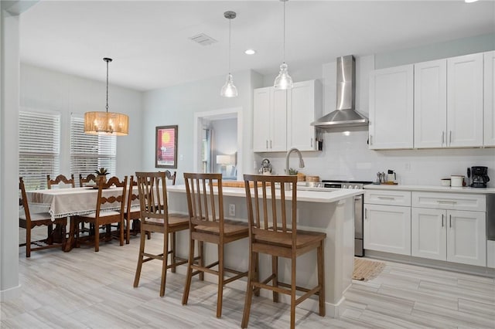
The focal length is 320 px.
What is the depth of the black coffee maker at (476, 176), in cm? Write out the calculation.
Opposite edges: (467, 176), (489, 177)
True size ~ 26.1 cm
Size in pixels = sqrt((489 - 467)**2 + (177 - 176)**2) = 22 px
Depth = focal length * true size / size in pixels = 320 * 26.1 / 22 = 379.6 cm
